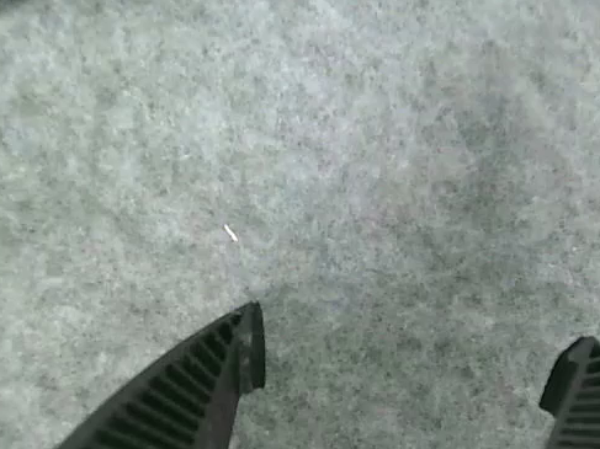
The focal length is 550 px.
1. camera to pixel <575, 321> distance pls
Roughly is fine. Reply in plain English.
The distance between the lens and pixel <575, 321> is 15 cm.
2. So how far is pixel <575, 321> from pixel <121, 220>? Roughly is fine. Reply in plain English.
In the real scene, pixel <575, 321> and pixel <121, 220> are separated by 12 cm, point to point.
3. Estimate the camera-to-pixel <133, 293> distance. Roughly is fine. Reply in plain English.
The z-distance from the camera to pixel <133, 293> is 13 cm.
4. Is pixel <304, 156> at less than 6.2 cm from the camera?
No
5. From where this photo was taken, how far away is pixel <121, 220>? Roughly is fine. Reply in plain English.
Looking through the camera, pixel <121, 220> is about 13 cm away.
